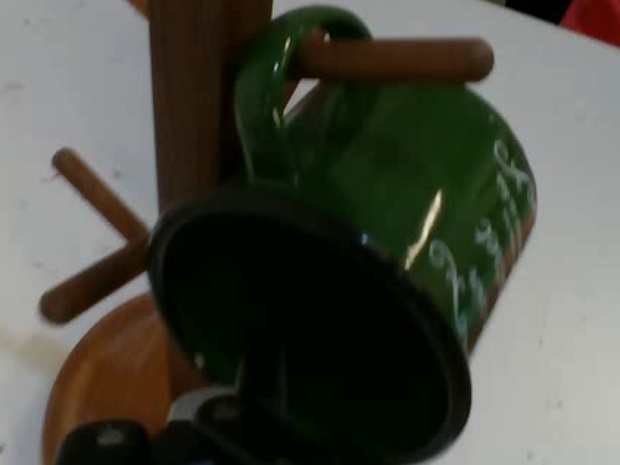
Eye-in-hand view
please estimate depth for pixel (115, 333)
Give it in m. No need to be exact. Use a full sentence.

The depth of pixel (115, 333) is 0.45 m.

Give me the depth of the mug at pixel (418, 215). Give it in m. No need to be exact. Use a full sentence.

In camera coordinates, the mug at pixel (418, 215) has a depth of 0.21 m.

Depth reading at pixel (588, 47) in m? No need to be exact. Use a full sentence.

The depth of pixel (588, 47) is 0.62 m.

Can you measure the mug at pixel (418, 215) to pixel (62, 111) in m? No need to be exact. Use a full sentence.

The distance of the mug at pixel (418, 215) from pixel (62, 111) is about 0.40 m.

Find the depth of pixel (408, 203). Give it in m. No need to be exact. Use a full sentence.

The range from the camera to pixel (408, 203) is 0.21 m.

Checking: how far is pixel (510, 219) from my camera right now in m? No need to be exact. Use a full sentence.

Measured from the camera, pixel (510, 219) is 0.23 m away.

